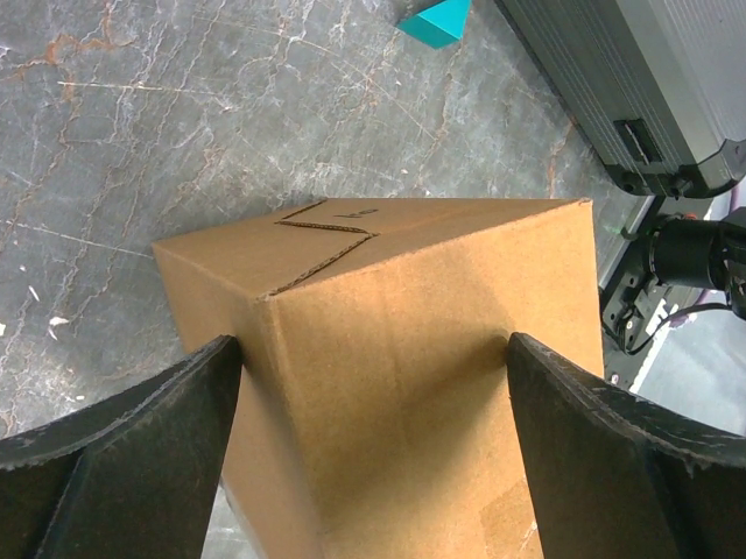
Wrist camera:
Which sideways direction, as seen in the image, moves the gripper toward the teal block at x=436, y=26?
right

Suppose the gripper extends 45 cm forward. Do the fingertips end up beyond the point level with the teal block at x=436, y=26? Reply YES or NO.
YES

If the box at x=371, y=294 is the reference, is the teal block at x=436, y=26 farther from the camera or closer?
farther

